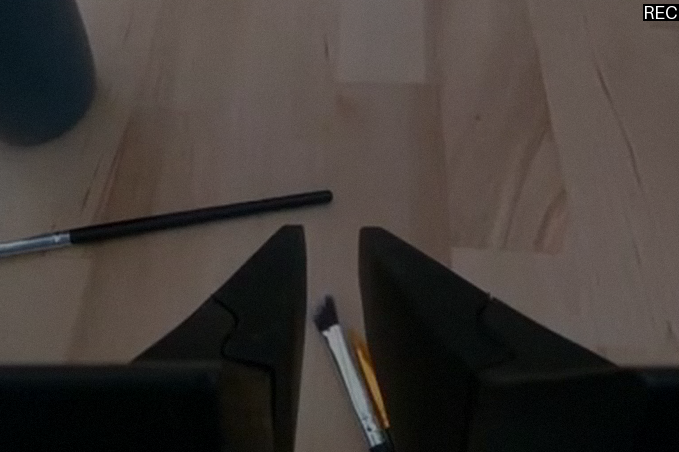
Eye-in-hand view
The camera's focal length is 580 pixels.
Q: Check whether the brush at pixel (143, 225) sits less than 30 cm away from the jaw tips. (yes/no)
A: Yes.
